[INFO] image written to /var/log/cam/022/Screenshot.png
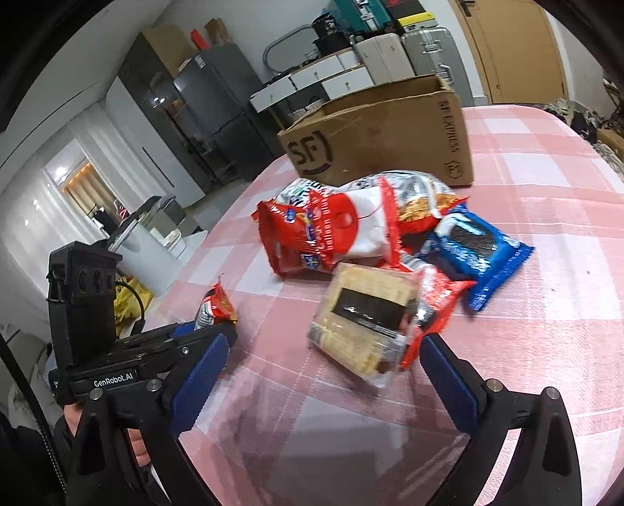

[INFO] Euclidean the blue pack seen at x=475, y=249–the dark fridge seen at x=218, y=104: 106.3 inches
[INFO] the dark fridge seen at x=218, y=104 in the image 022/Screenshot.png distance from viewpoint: 73.8 inches
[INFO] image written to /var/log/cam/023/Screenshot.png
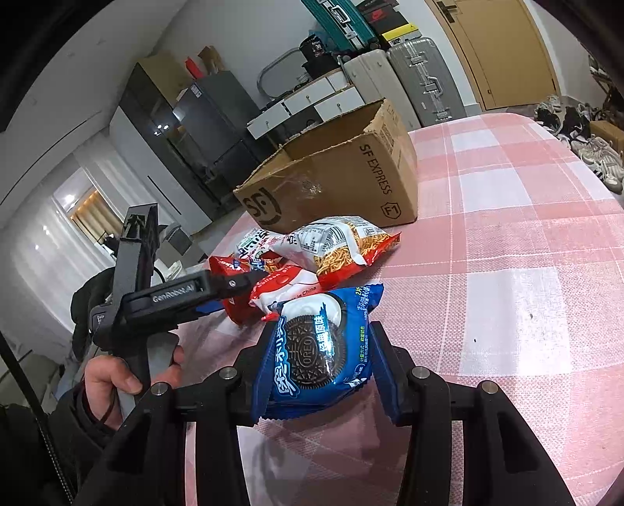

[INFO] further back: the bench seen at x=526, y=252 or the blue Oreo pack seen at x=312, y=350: the bench
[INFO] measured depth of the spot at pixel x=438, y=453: 1.6 inches
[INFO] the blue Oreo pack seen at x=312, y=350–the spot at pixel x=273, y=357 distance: 0.7 inches
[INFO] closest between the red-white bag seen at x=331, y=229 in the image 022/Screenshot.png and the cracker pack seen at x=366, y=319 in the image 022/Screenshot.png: the cracker pack
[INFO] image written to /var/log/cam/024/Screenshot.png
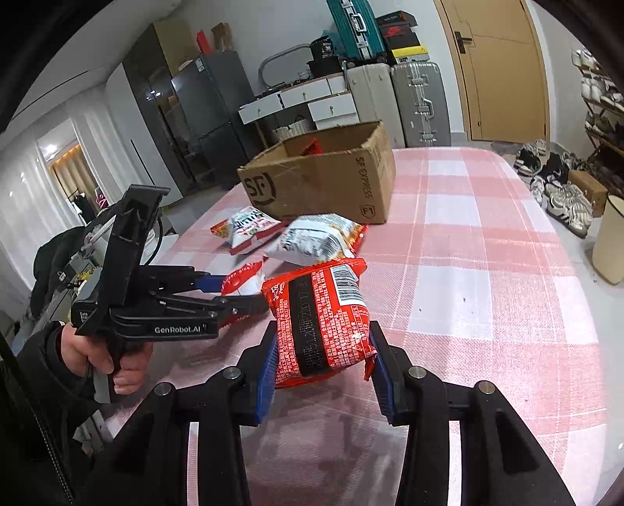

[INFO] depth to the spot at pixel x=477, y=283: 8.2 inches
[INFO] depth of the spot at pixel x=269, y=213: 15.5 inches
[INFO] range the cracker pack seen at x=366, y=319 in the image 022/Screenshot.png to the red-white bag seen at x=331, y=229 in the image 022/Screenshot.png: 3.1 inches
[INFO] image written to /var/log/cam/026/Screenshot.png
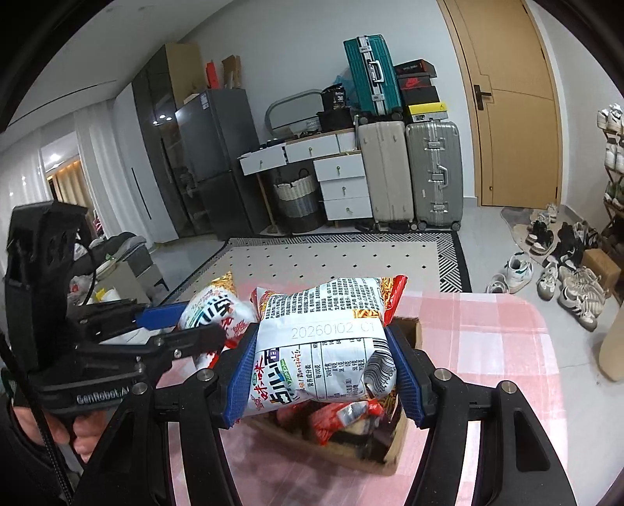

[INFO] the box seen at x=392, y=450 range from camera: 6.2 inches
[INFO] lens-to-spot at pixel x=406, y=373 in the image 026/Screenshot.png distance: 3.3 inches
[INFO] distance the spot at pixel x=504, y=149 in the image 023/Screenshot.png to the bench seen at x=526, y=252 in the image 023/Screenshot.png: 8.7 inches
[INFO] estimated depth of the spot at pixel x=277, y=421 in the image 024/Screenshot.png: 6.7 inches
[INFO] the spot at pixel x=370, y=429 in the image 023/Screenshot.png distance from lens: 5.1 inches
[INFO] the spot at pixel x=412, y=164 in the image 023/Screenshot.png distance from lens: 11.4 inches
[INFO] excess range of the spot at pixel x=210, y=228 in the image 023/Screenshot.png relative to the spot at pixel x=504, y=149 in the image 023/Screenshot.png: 124.1 inches
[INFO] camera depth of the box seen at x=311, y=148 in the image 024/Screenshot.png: 14.1 inches
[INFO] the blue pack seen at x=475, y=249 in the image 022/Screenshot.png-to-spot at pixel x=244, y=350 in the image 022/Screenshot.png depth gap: 3.0 inches
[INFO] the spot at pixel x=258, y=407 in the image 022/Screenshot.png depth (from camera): 6.7 inches
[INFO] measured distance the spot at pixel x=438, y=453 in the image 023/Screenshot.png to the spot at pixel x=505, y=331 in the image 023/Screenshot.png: 4.9 inches
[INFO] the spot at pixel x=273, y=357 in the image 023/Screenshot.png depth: 3.8 inches
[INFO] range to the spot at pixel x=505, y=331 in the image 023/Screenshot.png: 4.8 inches
